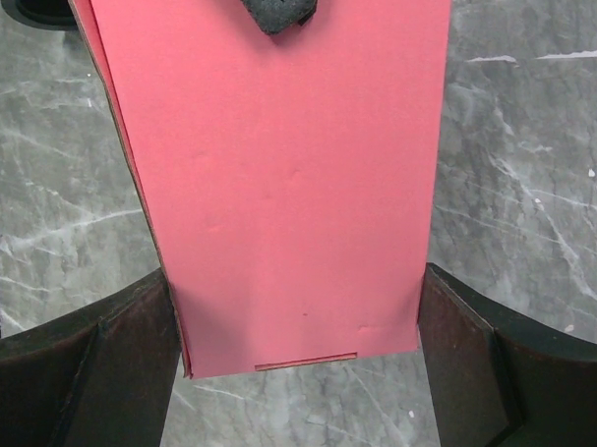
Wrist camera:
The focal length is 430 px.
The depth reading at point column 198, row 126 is 10.5 cm.
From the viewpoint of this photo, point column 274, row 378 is 26.2 cm away.
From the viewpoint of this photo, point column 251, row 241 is 12.1 cm away.
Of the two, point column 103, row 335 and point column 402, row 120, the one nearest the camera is point column 103, row 335.
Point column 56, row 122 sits 26.3 cm from the camera.
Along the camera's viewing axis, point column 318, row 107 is 10.5 cm out.
